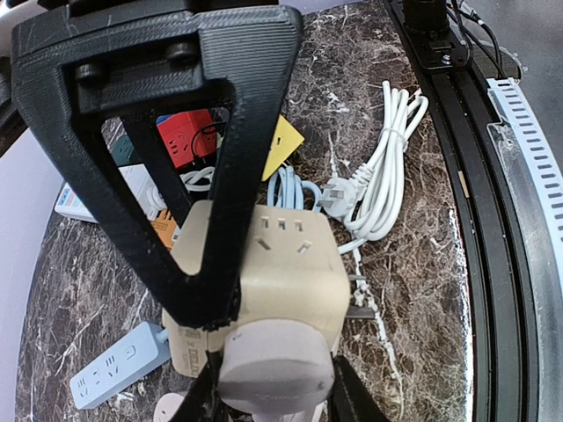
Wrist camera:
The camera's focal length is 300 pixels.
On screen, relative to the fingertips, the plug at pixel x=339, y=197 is higher.
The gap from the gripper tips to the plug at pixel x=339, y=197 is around 185 millimetres.
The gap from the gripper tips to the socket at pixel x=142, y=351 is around 241 millimetres.
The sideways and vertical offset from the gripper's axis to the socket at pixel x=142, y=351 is 139 millimetres left and 153 millimetres down.
